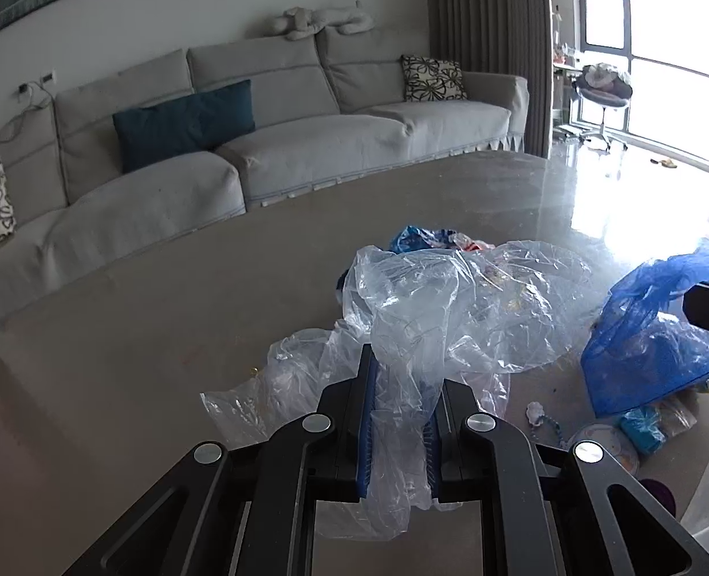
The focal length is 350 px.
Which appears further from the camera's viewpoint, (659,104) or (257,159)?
(659,104)

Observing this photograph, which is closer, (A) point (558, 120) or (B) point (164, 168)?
(B) point (164, 168)

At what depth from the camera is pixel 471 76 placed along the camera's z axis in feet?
5.82

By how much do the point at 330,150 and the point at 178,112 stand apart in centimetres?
69.4

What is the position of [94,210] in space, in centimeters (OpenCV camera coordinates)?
(-84.4, -22.9, 88.2)

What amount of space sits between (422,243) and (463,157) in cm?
54.0

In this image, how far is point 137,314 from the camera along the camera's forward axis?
367 millimetres

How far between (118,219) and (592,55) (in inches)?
168.62

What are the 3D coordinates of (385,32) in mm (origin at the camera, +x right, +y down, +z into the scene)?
(146, -1564, 1749)

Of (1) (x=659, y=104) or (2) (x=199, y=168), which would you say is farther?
(1) (x=659, y=104)

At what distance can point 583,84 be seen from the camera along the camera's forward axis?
7.493 feet

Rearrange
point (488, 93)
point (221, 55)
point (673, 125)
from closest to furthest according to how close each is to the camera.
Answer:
point (221, 55)
point (488, 93)
point (673, 125)

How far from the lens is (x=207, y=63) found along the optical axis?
136.6 cm

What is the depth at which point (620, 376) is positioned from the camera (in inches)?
7.03

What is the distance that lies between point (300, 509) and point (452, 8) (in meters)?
2.76

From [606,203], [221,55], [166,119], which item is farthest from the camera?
[221,55]

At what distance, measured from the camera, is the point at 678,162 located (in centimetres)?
203.5

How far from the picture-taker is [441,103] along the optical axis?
162.3cm

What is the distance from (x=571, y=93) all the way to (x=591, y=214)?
135.62 inches

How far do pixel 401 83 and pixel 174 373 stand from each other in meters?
2.03

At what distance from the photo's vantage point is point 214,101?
127.5cm

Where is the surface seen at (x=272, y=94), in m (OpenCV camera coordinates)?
(-0.428, -0.942, 1.517)

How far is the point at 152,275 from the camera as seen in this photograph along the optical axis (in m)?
0.44
